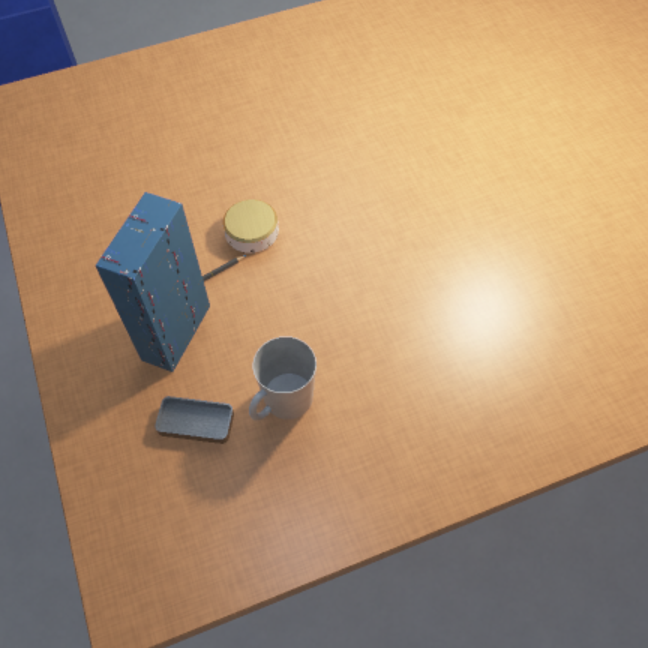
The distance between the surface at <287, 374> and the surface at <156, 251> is 270mm.
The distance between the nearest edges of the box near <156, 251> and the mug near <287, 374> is 127mm.
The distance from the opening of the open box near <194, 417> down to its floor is 14mm.
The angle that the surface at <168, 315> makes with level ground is 90 degrees.
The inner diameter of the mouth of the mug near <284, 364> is 79mm.
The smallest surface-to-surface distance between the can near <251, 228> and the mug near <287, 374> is 212mm.
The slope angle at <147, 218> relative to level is 0 degrees.
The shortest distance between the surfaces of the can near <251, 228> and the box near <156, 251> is 104mm.
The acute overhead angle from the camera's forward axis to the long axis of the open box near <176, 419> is 81 degrees.
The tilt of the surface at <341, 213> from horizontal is 0 degrees.
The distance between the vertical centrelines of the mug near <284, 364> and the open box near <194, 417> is 130mm.
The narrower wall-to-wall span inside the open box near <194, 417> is 47mm.
